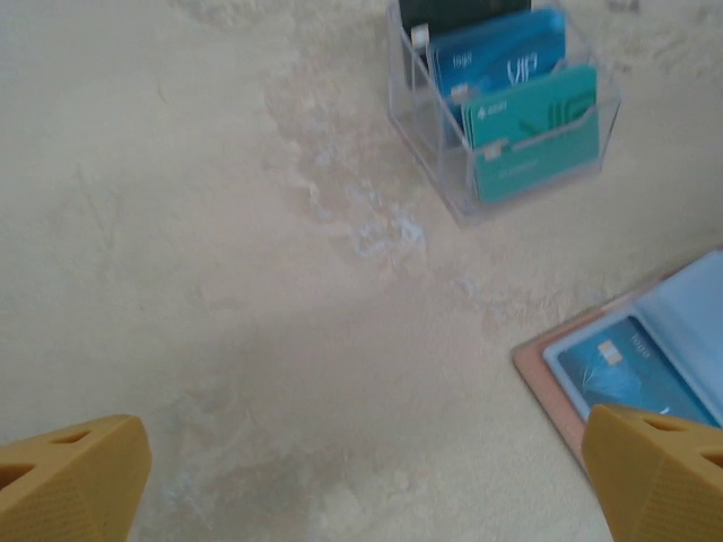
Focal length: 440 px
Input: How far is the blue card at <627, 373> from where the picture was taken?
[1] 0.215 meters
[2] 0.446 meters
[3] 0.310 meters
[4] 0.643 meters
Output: 1
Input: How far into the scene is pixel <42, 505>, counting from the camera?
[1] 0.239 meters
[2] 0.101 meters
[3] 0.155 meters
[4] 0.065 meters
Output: 4
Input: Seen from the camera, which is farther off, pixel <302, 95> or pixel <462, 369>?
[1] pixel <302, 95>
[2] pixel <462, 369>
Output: 1
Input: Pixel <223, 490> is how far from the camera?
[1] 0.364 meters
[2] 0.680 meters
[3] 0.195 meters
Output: 3
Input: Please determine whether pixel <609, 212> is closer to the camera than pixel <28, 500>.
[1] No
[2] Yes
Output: 1
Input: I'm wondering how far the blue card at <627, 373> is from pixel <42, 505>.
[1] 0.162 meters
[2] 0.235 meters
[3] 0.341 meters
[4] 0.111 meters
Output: 2
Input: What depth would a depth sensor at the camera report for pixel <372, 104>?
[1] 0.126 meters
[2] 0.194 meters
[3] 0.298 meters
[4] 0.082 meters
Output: 3
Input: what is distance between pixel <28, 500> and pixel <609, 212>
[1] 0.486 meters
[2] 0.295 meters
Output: 2
